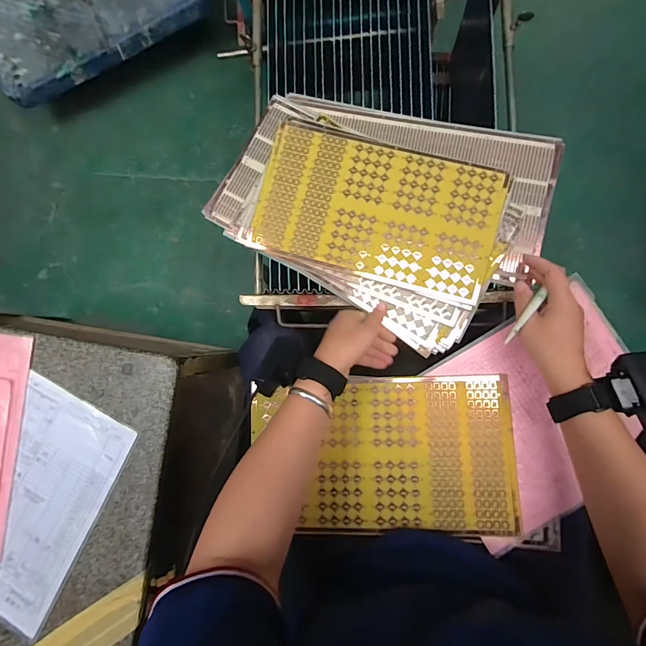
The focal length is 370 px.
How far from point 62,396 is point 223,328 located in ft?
1.815

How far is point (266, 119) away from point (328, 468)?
48.2 cm

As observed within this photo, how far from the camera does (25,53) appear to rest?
92.8 cm

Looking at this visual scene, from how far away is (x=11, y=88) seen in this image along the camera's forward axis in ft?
3.018

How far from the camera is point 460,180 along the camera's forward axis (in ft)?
1.612

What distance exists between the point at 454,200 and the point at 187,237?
0.777 metres

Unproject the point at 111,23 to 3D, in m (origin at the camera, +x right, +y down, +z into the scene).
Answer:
(-0.517, -0.733, 0.907)

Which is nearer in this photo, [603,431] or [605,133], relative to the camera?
[603,431]

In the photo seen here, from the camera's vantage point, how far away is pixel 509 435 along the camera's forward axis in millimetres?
446

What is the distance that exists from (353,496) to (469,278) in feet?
1.026

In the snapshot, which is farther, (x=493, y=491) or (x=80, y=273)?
(x=80, y=273)

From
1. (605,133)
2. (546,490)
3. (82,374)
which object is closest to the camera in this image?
(546,490)

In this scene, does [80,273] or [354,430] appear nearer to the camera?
[354,430]

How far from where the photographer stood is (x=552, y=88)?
994 mm

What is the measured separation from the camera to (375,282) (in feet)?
1.635

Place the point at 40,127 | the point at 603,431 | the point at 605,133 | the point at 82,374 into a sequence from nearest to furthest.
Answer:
the point at 603,431 < the point at 82,374 < the point at 605,133 < the point at 40,127

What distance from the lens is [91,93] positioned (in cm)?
106.7

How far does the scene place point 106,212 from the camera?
3.491 feet

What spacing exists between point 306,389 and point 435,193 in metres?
0.313

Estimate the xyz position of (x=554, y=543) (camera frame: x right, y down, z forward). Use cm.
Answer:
(26.9, 25.5, 42.9)

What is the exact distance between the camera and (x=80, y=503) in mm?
478

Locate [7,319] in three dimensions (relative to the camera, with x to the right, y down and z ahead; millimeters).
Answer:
(-734, -8, 861)

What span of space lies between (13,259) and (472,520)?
130.0 centimetres
